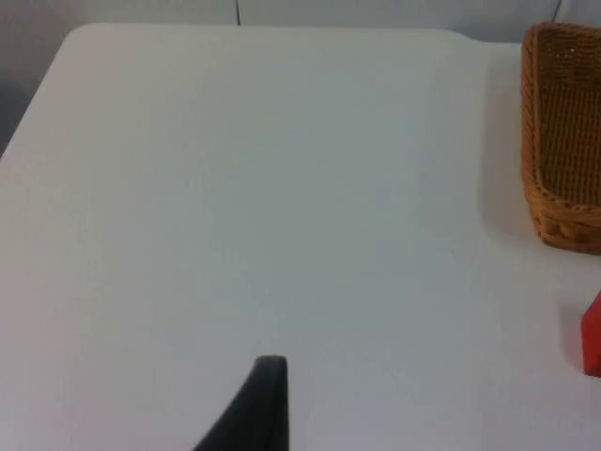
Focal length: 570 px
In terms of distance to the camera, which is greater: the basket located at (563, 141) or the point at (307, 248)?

The basket located at (563, 141) is further.

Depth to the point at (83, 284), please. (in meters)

0.48 m from the camera.

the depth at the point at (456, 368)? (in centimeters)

That's 43 cm.

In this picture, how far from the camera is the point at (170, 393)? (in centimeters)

Its depth is about 42 cm.

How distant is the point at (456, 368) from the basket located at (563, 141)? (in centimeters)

That's roughly 29 cm.

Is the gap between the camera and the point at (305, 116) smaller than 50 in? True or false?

true

